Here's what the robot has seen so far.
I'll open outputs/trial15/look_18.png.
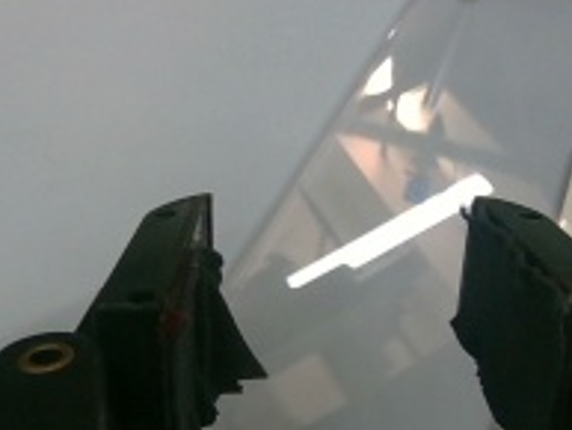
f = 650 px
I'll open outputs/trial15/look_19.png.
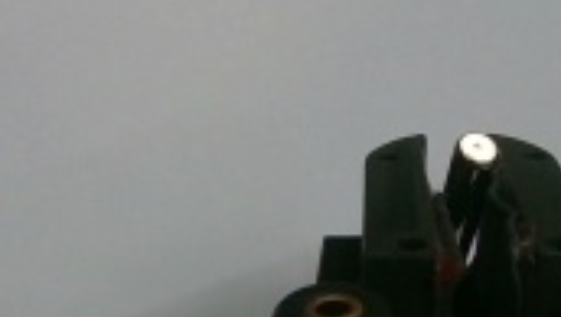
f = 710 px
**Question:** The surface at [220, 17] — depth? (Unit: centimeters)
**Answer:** It's about 22.1 cm away.

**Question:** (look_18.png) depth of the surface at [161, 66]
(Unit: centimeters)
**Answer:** Approximately 20.9 cm.

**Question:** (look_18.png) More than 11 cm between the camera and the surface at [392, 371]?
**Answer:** Yes

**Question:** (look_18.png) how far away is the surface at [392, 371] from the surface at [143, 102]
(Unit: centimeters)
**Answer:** That's roughly 11.1 cm.

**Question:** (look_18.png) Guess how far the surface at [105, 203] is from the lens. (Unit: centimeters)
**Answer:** That's 18.1 cm.

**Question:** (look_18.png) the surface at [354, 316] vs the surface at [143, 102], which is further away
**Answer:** The surface at [143, 102] is more distant.

